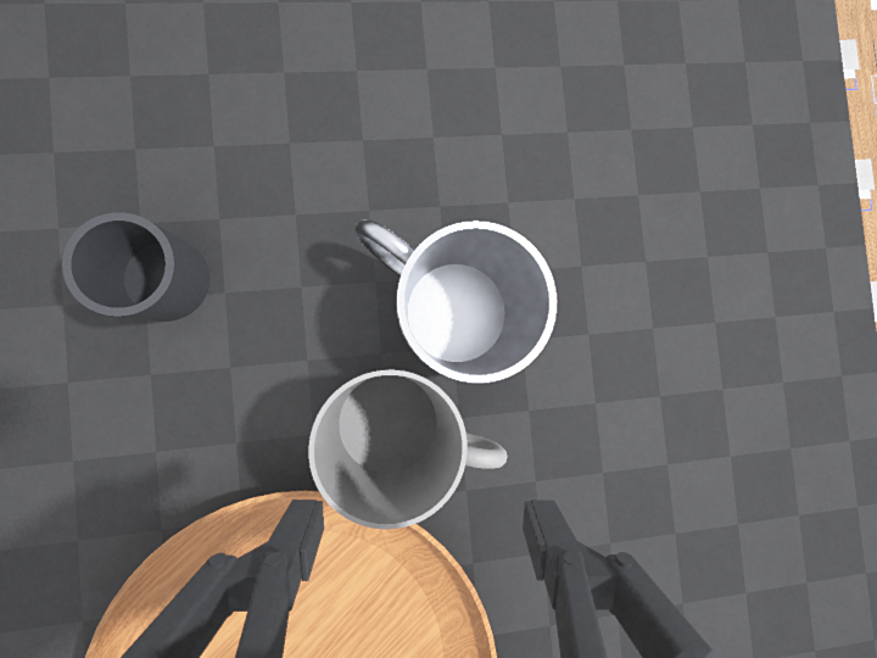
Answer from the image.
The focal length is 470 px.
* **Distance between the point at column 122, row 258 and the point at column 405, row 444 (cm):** 21
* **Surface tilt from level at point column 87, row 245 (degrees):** 90
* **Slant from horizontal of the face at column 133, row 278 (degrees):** 0
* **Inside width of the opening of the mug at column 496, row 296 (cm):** 8
